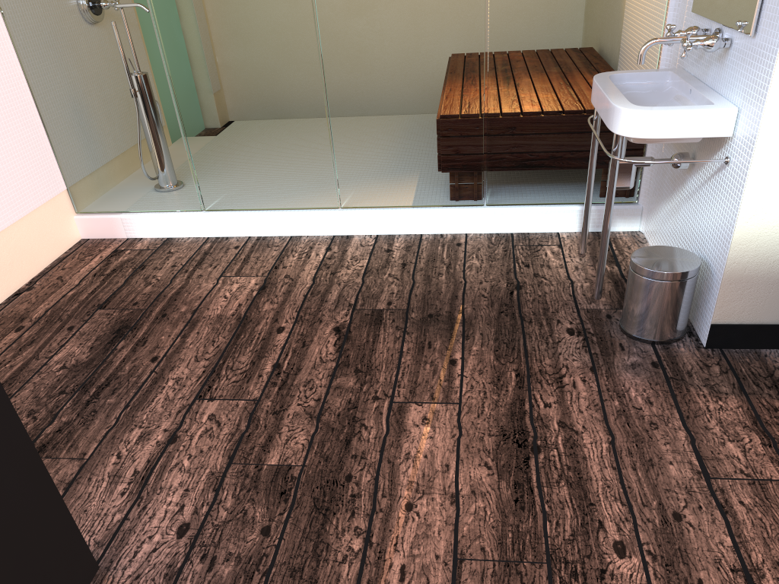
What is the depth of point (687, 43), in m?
2.07
